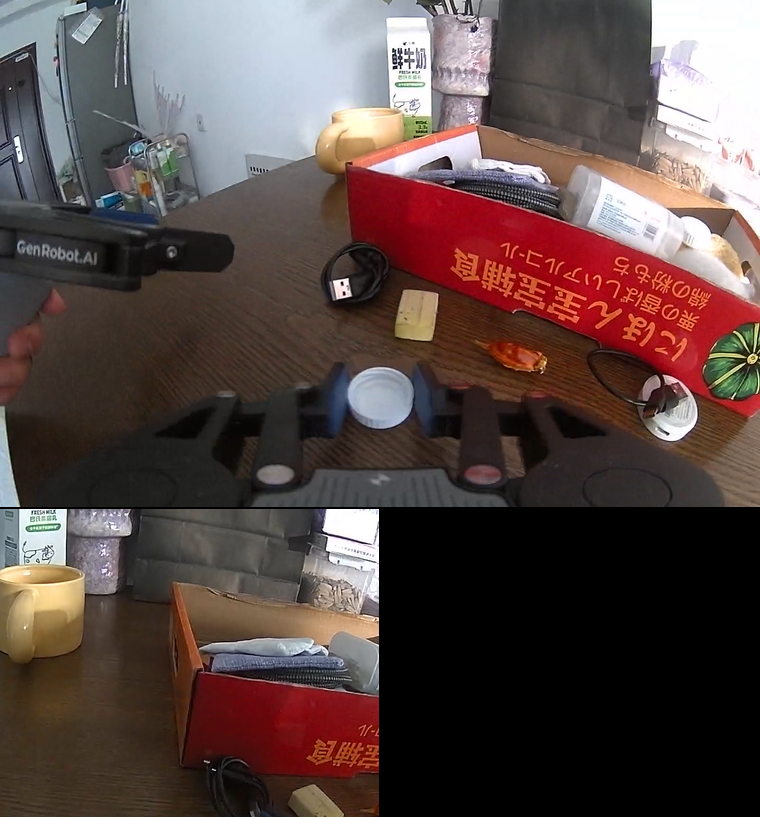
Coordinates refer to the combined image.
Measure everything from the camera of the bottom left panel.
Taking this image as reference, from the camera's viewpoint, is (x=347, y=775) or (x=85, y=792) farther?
(x=347, y=775)

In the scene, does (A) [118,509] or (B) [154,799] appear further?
(A) [118,509]

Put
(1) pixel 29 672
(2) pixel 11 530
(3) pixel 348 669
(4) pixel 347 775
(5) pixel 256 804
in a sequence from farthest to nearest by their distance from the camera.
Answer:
(2) pixel 11 530
(1) pixel 29 672
(3) pixel 348 669
(4) pixel 347 775
(5) pixel 256 804

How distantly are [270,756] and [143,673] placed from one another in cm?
16.8

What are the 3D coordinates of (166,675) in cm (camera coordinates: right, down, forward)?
(-2.2, 1.1, 39.9)

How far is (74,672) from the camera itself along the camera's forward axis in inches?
14.87

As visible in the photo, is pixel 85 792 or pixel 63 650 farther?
pixel 63 650

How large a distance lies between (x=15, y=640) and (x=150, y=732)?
0.14 meters

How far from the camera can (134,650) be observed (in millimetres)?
443

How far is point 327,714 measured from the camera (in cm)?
25.5

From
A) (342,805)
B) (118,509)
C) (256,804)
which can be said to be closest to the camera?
(256,804)

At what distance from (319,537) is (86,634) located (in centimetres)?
36.9

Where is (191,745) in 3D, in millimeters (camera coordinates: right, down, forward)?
(2, 52, 261)

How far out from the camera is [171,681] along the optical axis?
0.38 m

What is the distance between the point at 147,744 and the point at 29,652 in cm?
14.1

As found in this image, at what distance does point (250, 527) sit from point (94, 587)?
0.25 m

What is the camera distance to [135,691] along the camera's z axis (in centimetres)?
36.1

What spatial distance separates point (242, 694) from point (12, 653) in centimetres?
20.8

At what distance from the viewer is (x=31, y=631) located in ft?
1.11

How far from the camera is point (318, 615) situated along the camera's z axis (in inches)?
18.57

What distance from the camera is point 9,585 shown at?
1.175ft

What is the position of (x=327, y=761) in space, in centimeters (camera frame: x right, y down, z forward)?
(9.8, 6.6, 27.5)

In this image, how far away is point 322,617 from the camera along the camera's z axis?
0.47 metres
